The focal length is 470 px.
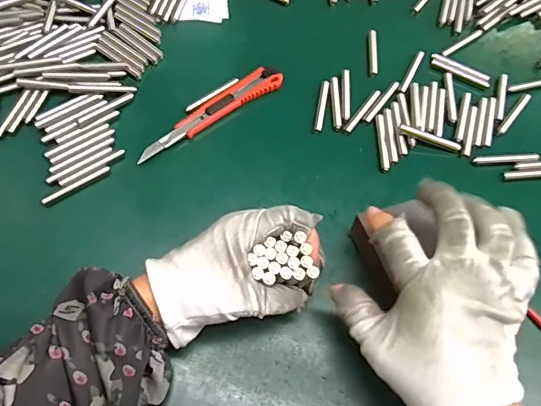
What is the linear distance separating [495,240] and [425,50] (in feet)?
0.879

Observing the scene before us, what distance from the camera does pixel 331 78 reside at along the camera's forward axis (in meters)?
0.452

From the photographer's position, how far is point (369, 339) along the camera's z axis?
0.284m

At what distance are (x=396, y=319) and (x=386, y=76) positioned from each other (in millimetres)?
265

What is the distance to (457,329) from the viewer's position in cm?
26.2

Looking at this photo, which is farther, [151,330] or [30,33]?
[30,33]

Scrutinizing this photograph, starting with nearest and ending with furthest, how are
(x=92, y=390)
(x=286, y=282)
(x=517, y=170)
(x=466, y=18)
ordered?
(x=92, y=390), (x=286, y=282), (x=517, y=170), (x=466, y=18)

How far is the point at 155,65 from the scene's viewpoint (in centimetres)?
45.6

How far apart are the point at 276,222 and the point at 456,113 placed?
237 mm

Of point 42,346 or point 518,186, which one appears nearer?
point 42,346

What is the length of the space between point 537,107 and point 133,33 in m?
0.401

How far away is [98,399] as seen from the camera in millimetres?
282

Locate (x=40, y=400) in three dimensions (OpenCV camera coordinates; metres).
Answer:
(-0.131, 0.113, 0.266)

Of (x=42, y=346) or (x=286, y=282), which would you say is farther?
(x=286, y=282)

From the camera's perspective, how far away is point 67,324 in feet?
0.925

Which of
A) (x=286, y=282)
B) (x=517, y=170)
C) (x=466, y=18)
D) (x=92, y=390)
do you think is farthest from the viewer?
(x=466, y=18)

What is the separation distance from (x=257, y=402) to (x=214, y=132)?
22.6cm

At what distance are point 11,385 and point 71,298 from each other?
0.059 metres

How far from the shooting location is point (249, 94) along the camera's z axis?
0.436 meters

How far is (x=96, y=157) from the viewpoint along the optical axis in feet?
1.312

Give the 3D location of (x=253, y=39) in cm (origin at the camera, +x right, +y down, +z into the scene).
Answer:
(-1.7, -16.6, 47.8)

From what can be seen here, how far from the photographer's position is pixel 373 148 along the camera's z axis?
42.1cm

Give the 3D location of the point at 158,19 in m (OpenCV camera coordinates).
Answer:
(-0.115, -0.188, 0.483)
